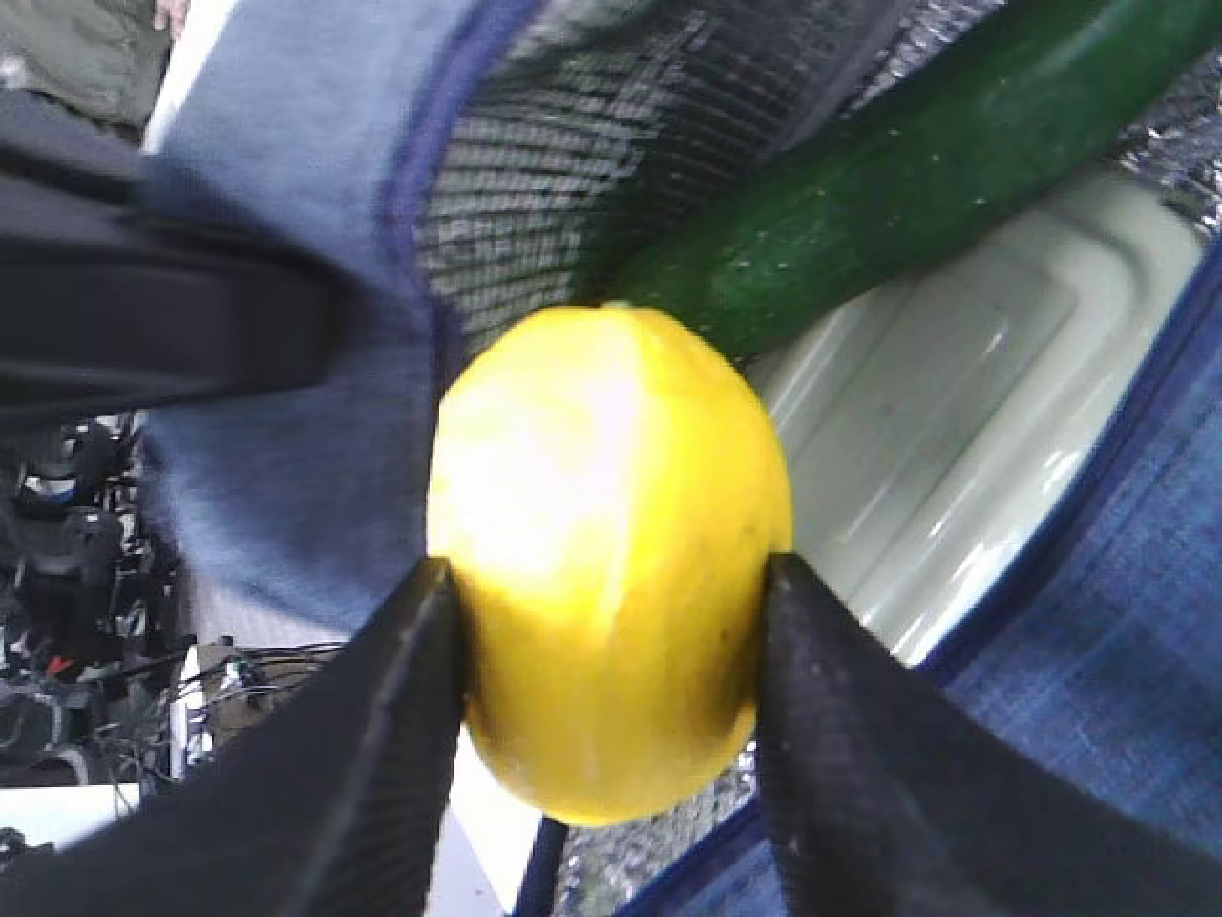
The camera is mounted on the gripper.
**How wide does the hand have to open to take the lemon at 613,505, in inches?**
1.4 inches

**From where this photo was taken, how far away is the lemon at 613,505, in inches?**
3.9 inches

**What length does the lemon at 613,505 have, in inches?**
2.4 inches

